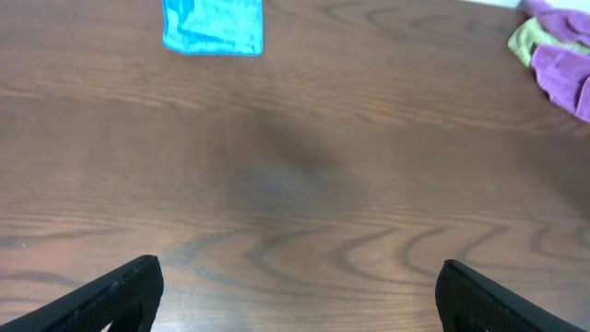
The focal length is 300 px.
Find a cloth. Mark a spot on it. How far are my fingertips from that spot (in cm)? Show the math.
Where the fingertips would meet: pixel (294, 272), depth ≈ 9.5 cm
Cloth: pixel (212, 27), depth ≈ 47.7 cm
Forward = object depth - fingertip depth = 47.7 - 9.5 = 38.2 cm
Right of the fingertips ≈ -13.5 cm
Down from the fingertips ≈ -25.6 cm
Total distance = √(forward² + right² + down²) = √(38.2² + (-13.5)² + (-25.6)²) = 47.9 cm
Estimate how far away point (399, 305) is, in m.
0.40
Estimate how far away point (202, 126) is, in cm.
43.9
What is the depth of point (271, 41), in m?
0.53
